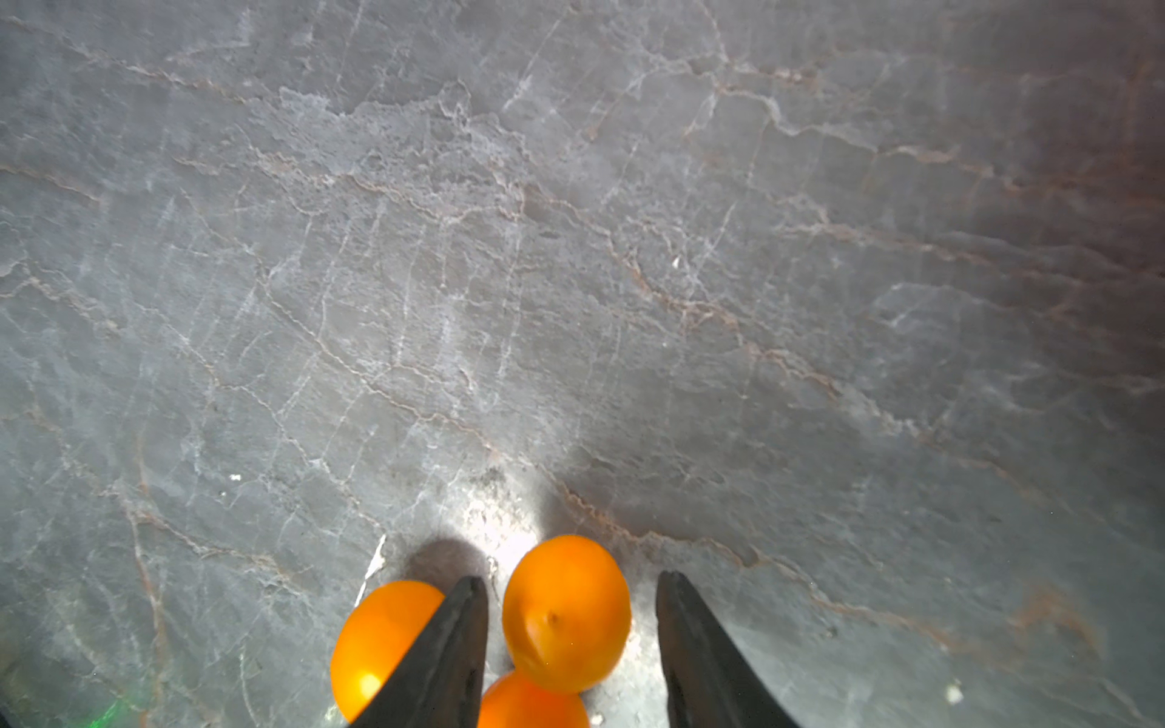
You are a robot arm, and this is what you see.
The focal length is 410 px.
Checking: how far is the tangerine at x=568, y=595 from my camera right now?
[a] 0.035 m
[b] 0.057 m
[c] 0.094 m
[c] 0.094 m
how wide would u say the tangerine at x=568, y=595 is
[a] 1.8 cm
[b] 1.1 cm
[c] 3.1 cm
[c] 3.1 cm
